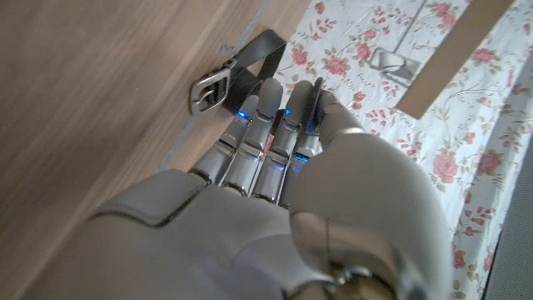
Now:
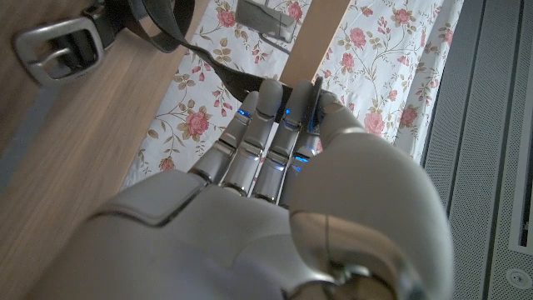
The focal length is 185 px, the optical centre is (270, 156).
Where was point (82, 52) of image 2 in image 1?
[218, 91]
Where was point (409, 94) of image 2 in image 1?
[490, 138]
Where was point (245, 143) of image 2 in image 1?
moved
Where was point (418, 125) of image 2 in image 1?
[503, 174]
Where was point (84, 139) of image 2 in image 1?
[195, 153]
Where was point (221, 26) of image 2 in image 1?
[295, 64]
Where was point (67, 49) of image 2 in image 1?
[212, 90]
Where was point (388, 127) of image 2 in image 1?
[462, 172]
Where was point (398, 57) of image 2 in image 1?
[477, 97]
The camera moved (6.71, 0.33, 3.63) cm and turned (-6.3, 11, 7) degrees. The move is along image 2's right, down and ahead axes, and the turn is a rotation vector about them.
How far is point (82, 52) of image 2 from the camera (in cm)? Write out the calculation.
In image 1: (218, 91)
Lens distortion: small, but non-square pixels can throw off triangulation
Estimated depth ≈ 19.4 cm
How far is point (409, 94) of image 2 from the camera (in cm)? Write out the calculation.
In image 1: (490, 138)
Lens distortion: small
Without the rotation = (490, 138) rotated by (6.3, -11, -7) degrees = (419, 101)
Shift in x = 419 - 409 = 10 px
Pixels from centre = 419 - 270 = 149 px
Depth = (focal length × move right - pixels from centre × move ahead) / shift = (185 × 6.71 - 149 × 3.63) / 10 = (1241.35 - 540.87) / 10 = 700.48 / 10 = 70.0 cm
